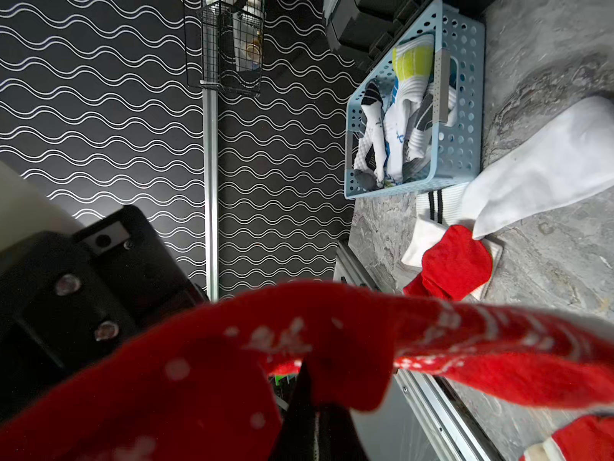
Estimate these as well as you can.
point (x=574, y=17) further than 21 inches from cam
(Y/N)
N
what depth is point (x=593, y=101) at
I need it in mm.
214
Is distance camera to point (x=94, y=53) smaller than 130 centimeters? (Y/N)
Y
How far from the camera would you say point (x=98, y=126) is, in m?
0.607
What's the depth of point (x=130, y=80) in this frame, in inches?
23.1
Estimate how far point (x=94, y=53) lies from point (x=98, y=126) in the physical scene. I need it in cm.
13.8
